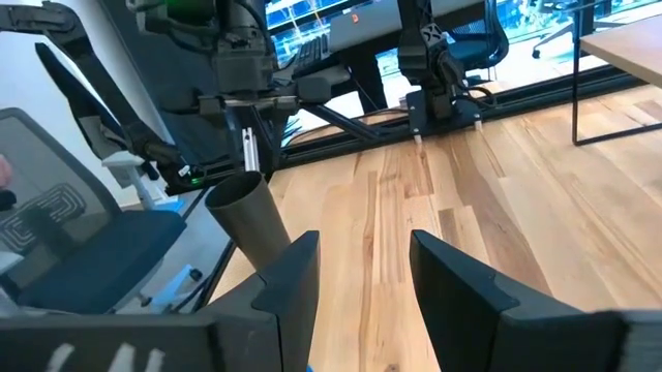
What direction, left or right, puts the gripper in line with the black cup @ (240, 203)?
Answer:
left
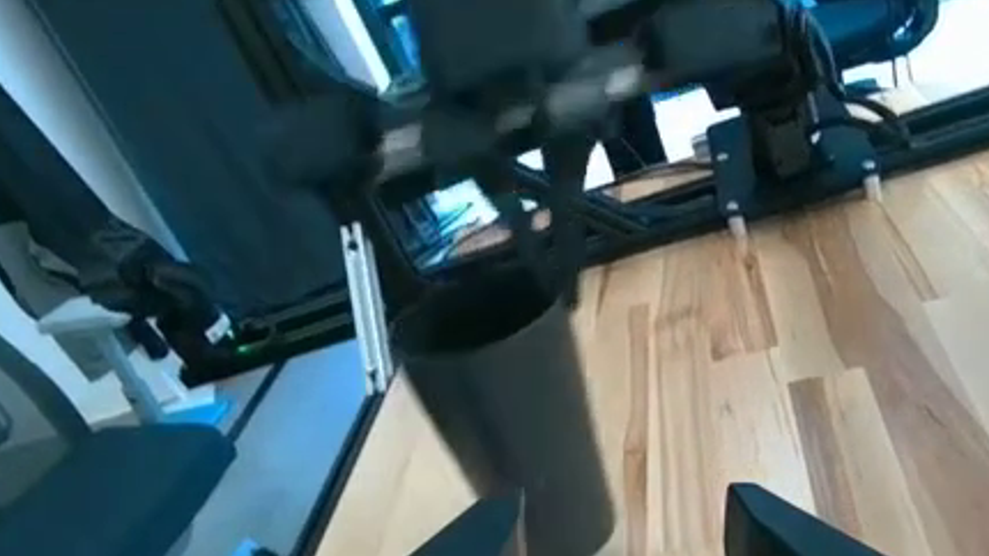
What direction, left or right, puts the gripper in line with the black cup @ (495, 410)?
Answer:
left
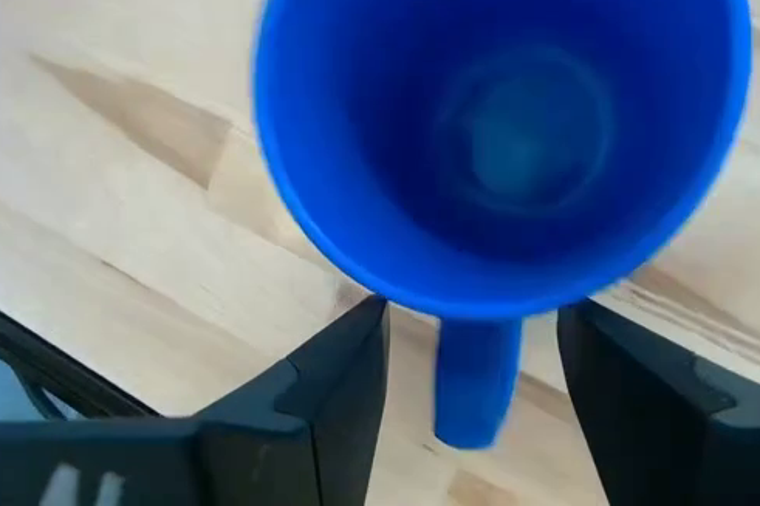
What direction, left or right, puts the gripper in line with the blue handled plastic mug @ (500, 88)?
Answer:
right
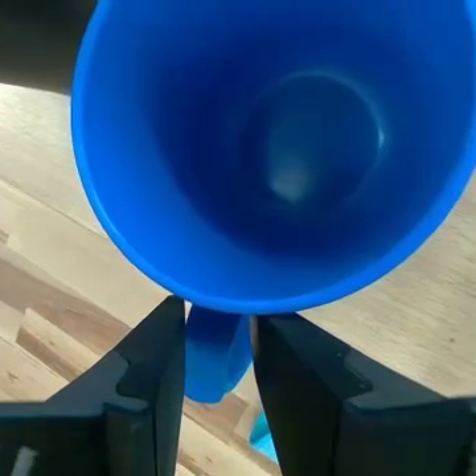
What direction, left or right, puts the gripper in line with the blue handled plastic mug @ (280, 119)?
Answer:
right
